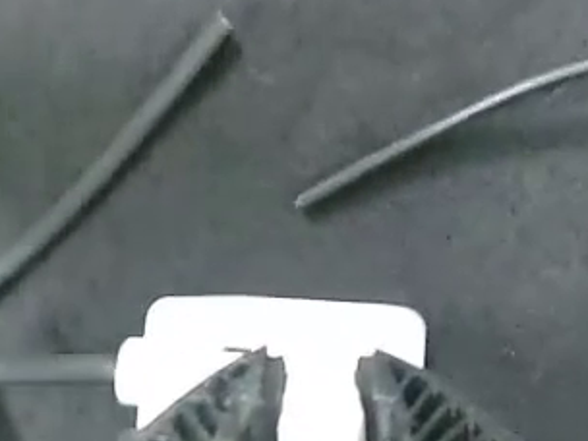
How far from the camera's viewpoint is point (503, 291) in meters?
0.160

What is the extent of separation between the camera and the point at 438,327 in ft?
0.532

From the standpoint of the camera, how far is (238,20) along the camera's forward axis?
181mm

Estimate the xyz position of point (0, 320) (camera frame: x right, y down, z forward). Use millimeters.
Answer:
(-59, 20, 183)

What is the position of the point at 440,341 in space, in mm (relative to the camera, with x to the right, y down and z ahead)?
(27, 23, 162)

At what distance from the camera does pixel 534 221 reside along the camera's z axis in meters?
0.161

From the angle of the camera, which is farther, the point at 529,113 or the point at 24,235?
the point at 24,235

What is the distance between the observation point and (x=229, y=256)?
0.174 m

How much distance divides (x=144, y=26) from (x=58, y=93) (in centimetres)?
2.2

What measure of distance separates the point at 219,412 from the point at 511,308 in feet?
0.218

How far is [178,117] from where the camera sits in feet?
0.593

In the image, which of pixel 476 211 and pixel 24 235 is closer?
pixel 476 211

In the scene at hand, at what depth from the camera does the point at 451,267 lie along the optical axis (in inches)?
6.43

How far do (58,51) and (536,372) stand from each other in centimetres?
11.6

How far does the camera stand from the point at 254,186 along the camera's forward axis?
0.175 metres

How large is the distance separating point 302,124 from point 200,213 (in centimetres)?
2.7
